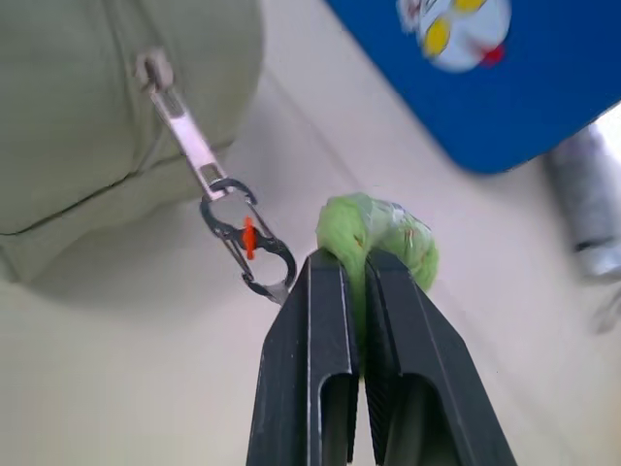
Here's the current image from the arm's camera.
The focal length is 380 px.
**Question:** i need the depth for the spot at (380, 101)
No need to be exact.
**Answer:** 322 mm

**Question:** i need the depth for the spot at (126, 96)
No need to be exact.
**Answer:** 125 mm

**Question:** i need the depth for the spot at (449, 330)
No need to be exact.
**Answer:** 65 mm

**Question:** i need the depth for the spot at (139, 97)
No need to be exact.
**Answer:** 127 mm

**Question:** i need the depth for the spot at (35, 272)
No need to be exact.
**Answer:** 158 mm

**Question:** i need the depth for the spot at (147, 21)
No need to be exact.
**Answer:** 121 mm

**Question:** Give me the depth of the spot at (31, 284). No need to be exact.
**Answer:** 156 mm

